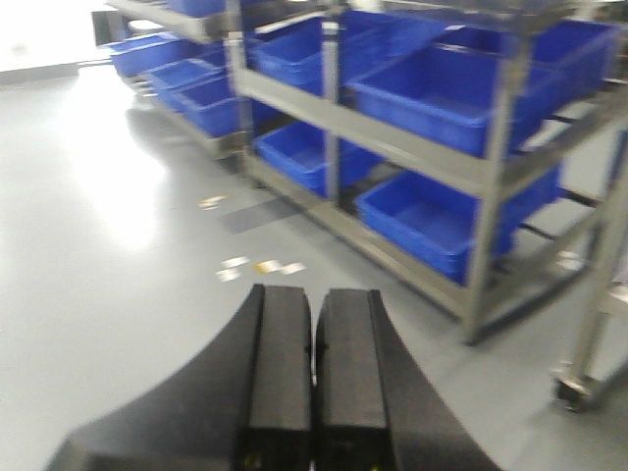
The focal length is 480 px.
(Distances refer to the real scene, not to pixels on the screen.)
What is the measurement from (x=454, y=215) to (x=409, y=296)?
34.4 cm

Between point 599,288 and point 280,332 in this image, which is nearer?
point 280,332

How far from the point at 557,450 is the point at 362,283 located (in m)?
0.726

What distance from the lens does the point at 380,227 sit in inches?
64.28

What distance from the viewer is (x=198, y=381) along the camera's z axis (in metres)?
0.079

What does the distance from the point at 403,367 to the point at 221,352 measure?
3.3 cm

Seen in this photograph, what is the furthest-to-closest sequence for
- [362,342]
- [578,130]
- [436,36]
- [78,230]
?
1. [78,230]
2. [436,36]
3. [578,130]
4. [362,342]

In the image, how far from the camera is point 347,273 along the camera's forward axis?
5.630ft

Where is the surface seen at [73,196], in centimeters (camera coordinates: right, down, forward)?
(-105.2, -8.3, 226.2)

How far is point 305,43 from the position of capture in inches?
77.55

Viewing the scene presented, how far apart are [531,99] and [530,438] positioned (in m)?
0.785

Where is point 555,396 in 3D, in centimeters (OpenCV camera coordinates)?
(64.6, 46.3, 125.1)

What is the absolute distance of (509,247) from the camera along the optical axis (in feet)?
5.192

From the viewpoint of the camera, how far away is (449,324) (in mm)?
1497

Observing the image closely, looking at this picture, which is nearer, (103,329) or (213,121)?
(103,329)

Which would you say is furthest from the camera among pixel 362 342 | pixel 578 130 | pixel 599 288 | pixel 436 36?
pixel 436 36

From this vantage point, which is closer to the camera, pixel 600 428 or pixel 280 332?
pixel 280 332

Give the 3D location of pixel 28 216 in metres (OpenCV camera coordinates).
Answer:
(-1.172, 0.007, 2.118)

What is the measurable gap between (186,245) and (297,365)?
1873 millimetres

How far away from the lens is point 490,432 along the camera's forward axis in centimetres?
116.4

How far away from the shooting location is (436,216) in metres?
1.747

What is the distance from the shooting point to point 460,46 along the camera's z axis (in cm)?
157.8

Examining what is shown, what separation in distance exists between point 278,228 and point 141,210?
2.066 ft
